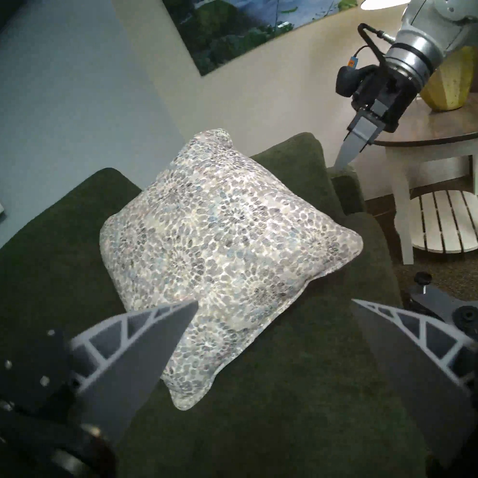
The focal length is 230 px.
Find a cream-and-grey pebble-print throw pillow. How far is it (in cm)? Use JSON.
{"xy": [225, 240], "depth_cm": 35.3}
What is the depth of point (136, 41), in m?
1.205
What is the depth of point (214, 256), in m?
0.351
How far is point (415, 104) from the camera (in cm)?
94.9
